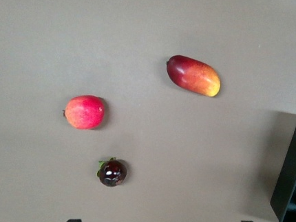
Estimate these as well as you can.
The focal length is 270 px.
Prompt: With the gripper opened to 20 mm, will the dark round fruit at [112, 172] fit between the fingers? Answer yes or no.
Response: no

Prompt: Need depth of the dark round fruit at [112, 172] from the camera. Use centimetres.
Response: It's 58.0 cm away.

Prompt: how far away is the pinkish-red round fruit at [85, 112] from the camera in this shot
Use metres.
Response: The depth is 0.545 m.

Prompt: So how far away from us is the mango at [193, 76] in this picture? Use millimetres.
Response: Somewhere near 540 mm.

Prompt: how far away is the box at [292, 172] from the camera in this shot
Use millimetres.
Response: Somewhere near 545 mm.

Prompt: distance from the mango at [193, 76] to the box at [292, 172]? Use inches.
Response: It comes to 11.0 in.

